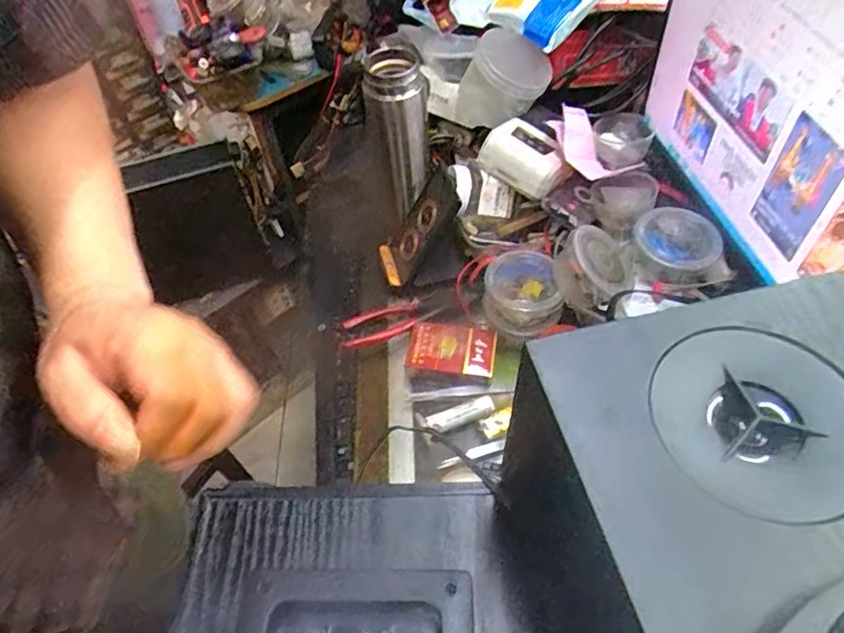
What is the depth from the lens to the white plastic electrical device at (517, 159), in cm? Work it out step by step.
Edge pixels: (489, 133), (562, 182)
True size parallel to the image plane ≈ 9.0 cm
Size in pixels = sqrt((562 - 489)^2 + (182 - 133)^2) = 88 px
Focal length ≈ 590 px
Distance from the camera = focal length * true size / size in pixels = 590 * 9.0 / 88 = 60.3 cm
